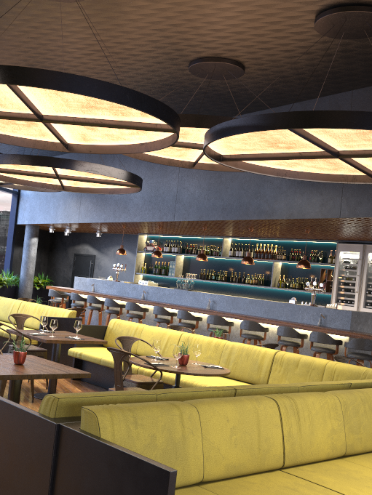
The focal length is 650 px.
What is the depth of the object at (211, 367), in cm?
648.7
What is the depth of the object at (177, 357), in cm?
620.2
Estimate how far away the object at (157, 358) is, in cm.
671.0
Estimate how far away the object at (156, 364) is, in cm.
623.6
